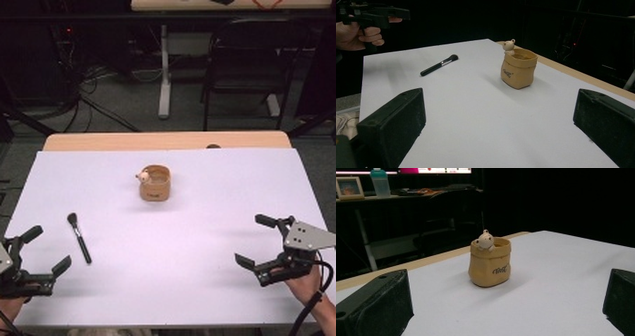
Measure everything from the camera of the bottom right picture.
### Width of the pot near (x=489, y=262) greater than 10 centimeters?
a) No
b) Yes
a) No

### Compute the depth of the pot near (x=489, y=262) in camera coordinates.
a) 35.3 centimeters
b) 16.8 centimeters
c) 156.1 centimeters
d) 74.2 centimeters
a) 35.3 centimeters

